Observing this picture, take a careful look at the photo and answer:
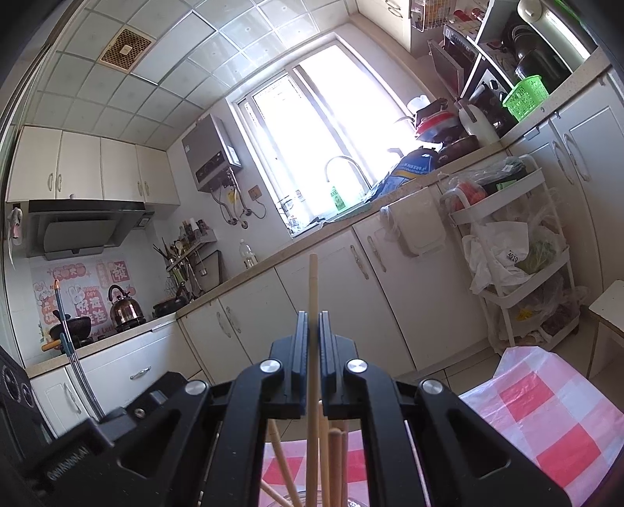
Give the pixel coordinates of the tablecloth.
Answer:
(546, 421)

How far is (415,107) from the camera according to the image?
104.8 cm

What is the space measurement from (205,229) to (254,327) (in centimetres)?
98.7

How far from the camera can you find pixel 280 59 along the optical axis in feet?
4.70

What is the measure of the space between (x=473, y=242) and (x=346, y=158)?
103.7cm

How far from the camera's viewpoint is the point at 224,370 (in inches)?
46.43

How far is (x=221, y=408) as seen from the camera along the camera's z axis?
6.1 centimetres

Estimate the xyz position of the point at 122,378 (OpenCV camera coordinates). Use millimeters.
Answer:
(-880, 538, 743)

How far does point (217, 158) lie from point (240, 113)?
0.59 meters

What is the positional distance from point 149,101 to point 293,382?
2.08m

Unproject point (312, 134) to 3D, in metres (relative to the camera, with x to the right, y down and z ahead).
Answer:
(-0.006, -0.906, 1.546)

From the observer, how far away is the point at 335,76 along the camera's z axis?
1.43m

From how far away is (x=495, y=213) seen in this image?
549 mm

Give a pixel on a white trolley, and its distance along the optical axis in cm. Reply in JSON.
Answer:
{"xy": [518, 250], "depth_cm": 48.1}

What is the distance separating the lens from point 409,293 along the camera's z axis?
0.84 metres

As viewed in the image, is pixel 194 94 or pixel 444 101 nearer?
pixel 444 101

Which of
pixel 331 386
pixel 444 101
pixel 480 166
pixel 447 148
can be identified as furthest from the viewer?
pixel 444 101

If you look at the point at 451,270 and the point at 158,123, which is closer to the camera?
the point at 451,270

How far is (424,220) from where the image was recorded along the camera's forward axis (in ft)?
2.25
